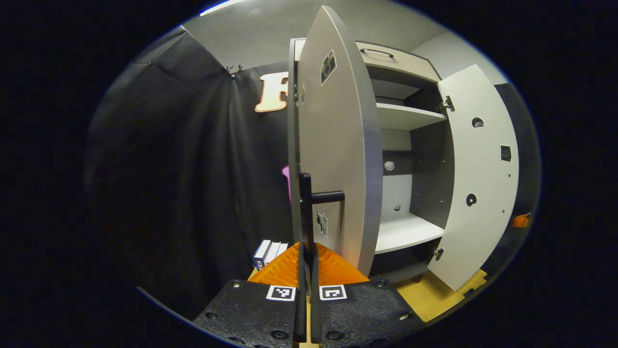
[request] How far is the tall grey wooden shoe cabinet seen at 410,159 from where the picture was taken? Reply in plain English.
[reply] 614 mm or so.
[request] What's the camera depth reading for pixel 202,113? Reply in plain English.
[reply] Maybe 518 mm.
[request] What distance is pixel 206,207 from the camera at? Reply in plain English.
[reply] Approximately 577 mm.
[request] What distance is pixel 344,284 from the camera at? Reply in plain English.
[reply] Maybe 64 mm.
